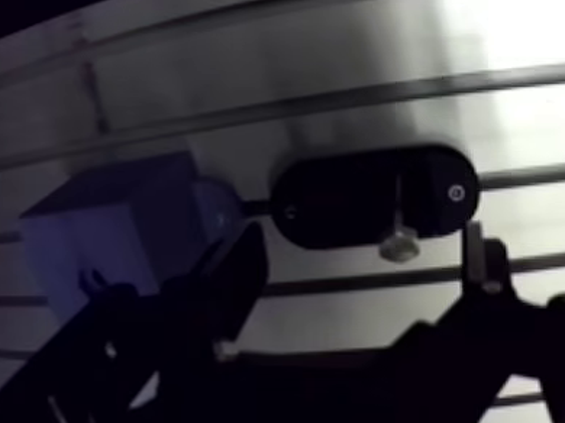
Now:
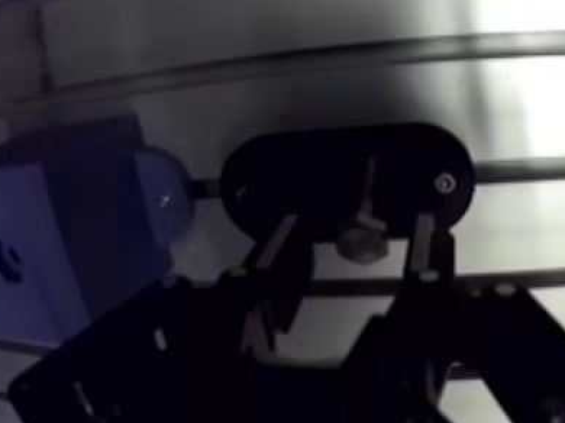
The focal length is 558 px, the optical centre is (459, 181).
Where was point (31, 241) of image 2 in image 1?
[118, 267]
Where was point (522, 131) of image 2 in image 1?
[514, 147]
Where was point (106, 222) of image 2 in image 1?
[177, 244]
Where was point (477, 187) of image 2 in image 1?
[482, 194]
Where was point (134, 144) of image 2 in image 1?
[189, 175]
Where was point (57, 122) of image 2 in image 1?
[113, 159]
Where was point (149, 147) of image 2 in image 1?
[203, 177]
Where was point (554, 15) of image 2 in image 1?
[535, 53]
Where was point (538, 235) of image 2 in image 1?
[531, 228]
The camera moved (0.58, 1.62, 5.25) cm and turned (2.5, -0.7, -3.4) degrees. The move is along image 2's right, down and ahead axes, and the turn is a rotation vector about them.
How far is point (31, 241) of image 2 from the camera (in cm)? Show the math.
Same point in image 1: (118, 267)
Lens distortion: too large to triangulate
Depth ≈ 15.6 cm
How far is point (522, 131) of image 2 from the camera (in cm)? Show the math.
Same point in image 1: (514, 147)
Lens distortion: small
With the camera's turn undone = (514, 147) rotated by (-2.5, 0.7, 3.4) degrees = (522, 175)
Parallax in y = 175 - 131 = 44 px
Pixels from centre = 175 - 181 = -6 px
Depth = (focal length × move down - pixels from centre × move ahead) / parallax = (558 × 1.62 - (-6) × 5.25) / 44 = (903.96 - (-31.5)) / 44 = 935.46 / 44 = 21.3 cm
